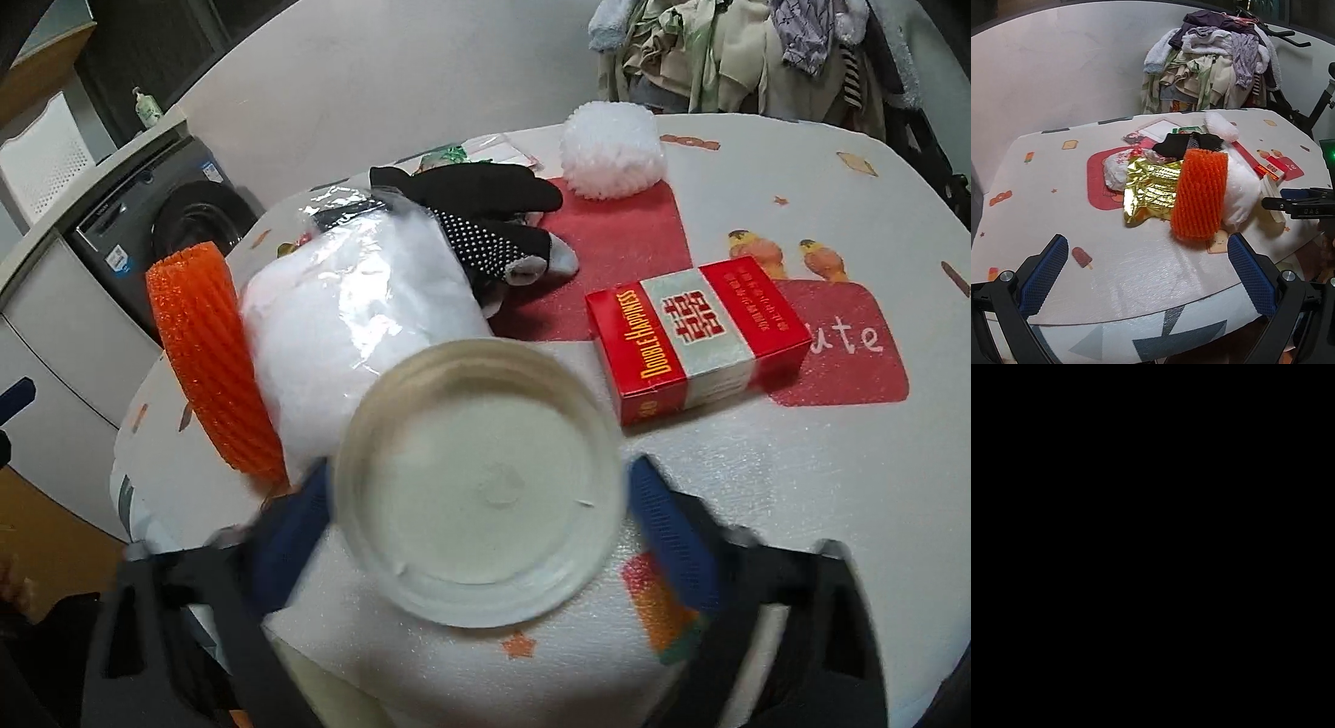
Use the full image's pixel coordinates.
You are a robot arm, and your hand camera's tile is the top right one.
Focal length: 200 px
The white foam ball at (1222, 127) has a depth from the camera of 45.1 cm.
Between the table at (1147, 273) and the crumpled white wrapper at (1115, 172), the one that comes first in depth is the table.
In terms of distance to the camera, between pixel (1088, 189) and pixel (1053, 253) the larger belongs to pixel (1088, 189).
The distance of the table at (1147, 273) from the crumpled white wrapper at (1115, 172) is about 18.5 cm.
